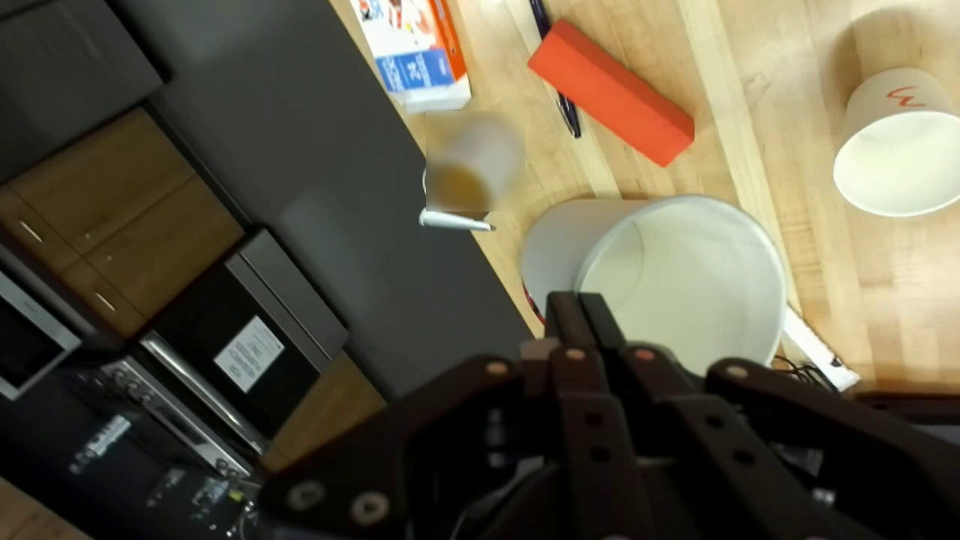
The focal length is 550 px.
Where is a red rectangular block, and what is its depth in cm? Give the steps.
Pixel: (611, 93)
Endpoints: (543, 41), (684, 149)
Apparent size = √((684 − 543)² + (149 − 41)²) = 178 px
True size ≈ 14.7 cm
Distance = focal length × true size / apparent size = 550 × 14.7 / 178 = 45.4 cm
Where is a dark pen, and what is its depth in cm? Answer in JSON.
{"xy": [568, 116], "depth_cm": 51.2}
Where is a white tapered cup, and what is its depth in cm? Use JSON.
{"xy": [664, 273], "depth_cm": 24.0}
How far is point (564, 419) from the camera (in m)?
0.095
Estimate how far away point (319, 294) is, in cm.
293.3
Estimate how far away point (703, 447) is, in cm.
8.9
